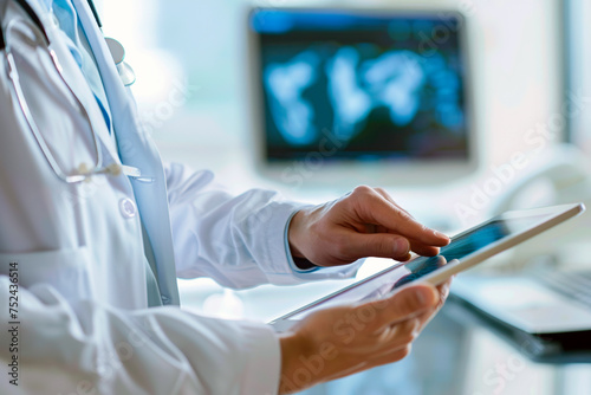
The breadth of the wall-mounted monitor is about 0.40 m.
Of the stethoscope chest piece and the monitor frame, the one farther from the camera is the monitor frame.
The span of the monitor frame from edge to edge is 0.41 m.
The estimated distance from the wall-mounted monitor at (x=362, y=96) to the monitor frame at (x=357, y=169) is 0.14 m.
